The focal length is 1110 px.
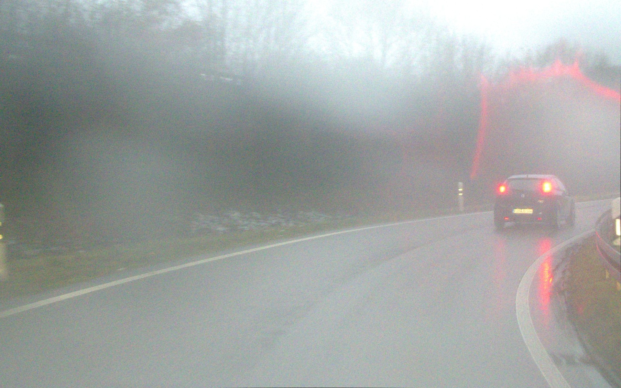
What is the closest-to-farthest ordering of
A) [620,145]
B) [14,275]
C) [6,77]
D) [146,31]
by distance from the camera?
[620,145] → [14,275] → [6,77] → [146,31]

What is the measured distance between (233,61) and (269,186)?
4629 millimetres

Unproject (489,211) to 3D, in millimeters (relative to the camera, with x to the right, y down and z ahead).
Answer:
(4600, 555, 28143)

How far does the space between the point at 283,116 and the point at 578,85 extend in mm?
26955

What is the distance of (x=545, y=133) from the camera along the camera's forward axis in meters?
12.7

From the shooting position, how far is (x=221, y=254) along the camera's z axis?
1836 centimetres

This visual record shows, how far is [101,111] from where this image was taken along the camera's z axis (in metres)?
28.1

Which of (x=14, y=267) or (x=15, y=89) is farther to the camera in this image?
(x=15, y=89)

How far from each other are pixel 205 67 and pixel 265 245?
48.9 ft

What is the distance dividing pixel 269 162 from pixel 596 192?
26997 mm

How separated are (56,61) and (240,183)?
32.4 feet

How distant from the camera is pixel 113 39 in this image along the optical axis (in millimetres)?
31130

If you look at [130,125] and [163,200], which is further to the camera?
[163,200]

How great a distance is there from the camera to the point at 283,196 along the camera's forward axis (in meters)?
39.6

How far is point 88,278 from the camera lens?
1393 centimetres

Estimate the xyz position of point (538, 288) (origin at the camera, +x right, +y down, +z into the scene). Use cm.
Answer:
(316, 134, 1521)

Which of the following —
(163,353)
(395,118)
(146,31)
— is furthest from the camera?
(395,118)

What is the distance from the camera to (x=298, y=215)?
37149 mm

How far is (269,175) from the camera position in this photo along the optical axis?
3937cm

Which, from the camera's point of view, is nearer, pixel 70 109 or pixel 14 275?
pixel 14 275

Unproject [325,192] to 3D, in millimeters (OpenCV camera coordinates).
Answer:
(672, 81, 42732)

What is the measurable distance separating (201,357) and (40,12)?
21.8m

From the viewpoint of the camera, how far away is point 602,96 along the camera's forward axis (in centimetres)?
1256
